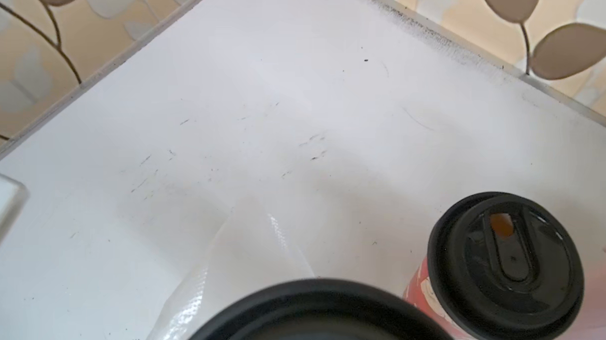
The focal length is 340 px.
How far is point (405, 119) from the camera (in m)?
0.448
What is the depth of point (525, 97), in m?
0.451
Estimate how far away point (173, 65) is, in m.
0.487
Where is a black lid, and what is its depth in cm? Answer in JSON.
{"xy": [503, 255], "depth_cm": 19.5}
